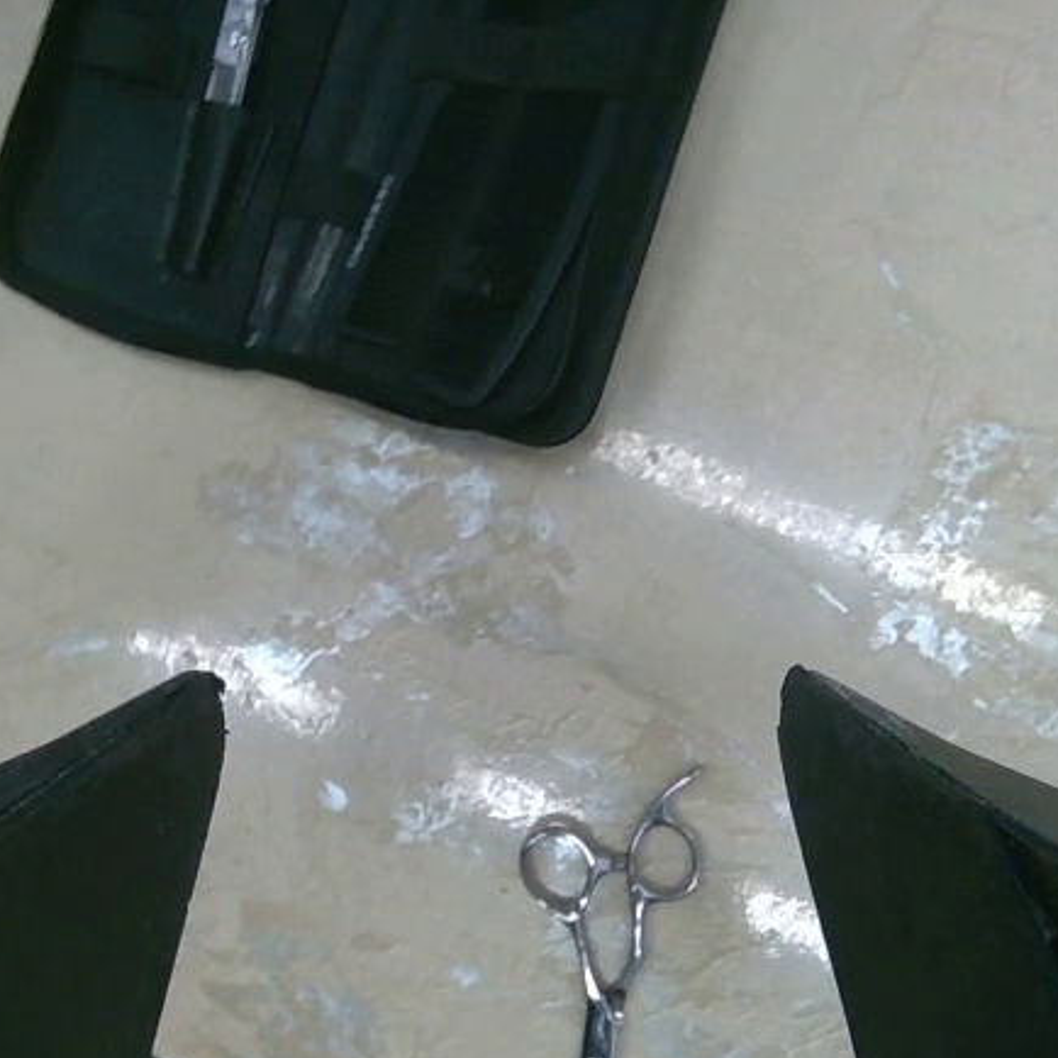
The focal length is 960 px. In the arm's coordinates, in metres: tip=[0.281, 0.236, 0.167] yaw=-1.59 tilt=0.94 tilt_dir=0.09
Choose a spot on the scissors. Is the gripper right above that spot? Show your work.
Scissors: at (603, 990)
Going straight down, the gripper lands at: (571, 662)
Offset right in the picture ≈ 0.010 m
Offset up in the picture ≈ -0.104 m
Picture right, in the arm's axes = (cos(yaw), sin(yaw)) = (cos(-1.59), sin(-1.59)) = (-0.019, -1.000)
Picture up, in the arm's axes = (-sin(yaw), cos(yaw)) = (1.000, -0.019)
Move = offset right × picture right + offset up × picture up = 0.010 × (-0.019, -1.000) + (-0.104) × (1.000, -0.019) = (-0.104, -0.008) m
Target = tip + move = (0.281, 0.236) + (-0.104, -0.008) = (0.177, 0.228) m
Distance to move = √((-0.104)² + (-0.008)²) = 0.104 m
Lined up (within 0.02 m)? 0.104 ≥ 0.02, so no
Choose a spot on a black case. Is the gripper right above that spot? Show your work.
Black case: at (442, 159)
Going straight down, the gripper lands at: (571, 662)
Offset right in the picture ≈ -0.037 m
Offset up in the picture ≈ 0.152 m
Picture right, in the arm's axes = (cos(yaw), sin(yaw)) = (cos(-1.59), sin(-1.59)) = (-0.019, -1.000)
Picture up, in the arm's axes = (-sin(yaw), cos(yaw)) = (1.000, -0.019)
Move = offset right × picture right + offset up × picture up = -0.037 × (-0.019, -1.000) + 0.152 × (1.000, -0.019) = (0.153, 0.034) m
Target = tip + move = (0.281, 0.236) + (0.153, 0.034) = (0.434, 0.270) m
Distance to move = √(0.153² + 0.034²) = 0.157 m
Lined up (within 0.02 m)? 0.157 ≥ 0.02, so no
